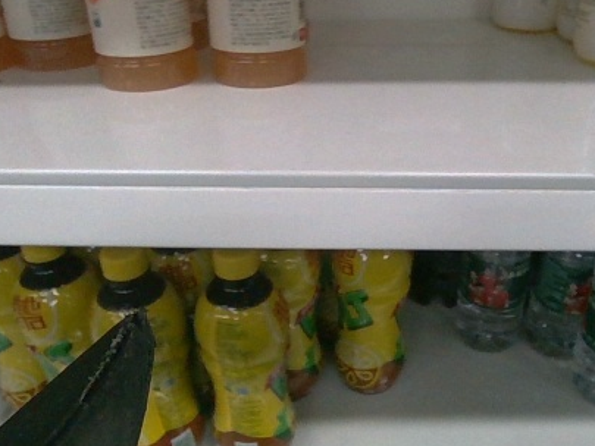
front-most of pixel (x=451, y=176), pixel (x=182, y=324) = Pixel (x=451, y=176)
depth to pixel (x=576, y=301) = 20.7 in
Distance (pixel (x=182, y=324), pixel (x=69, y=8)) = 9.3 in
distance pixel (x=451, y=176) to pixel (x=237, y=52) = 6.7 in
camera-to-pixel (x=91, y=88) distance = 15.2 in
Euclidean pixel (x=566, y=60)–pixel (x=576, y=301) = 8.9 in
measured depth of pixel (x=237, y=52) = 14.4 in
